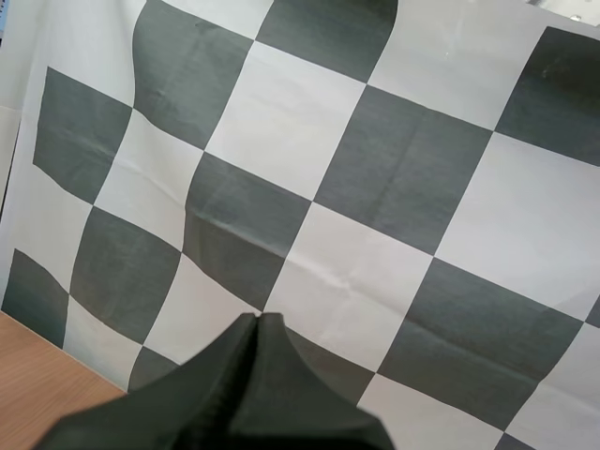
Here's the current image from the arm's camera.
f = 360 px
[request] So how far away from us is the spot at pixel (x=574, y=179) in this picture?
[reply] About 367 mm
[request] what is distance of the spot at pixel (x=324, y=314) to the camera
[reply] About 436 mm
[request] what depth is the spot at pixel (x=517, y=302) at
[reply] About 378 mm
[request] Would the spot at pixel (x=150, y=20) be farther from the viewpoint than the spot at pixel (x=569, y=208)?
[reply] Yes
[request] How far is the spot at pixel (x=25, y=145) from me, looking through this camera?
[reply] About 555 mm
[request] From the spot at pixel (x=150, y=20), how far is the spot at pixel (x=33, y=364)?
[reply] About 510 mm
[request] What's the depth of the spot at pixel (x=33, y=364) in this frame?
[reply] About 524 mm
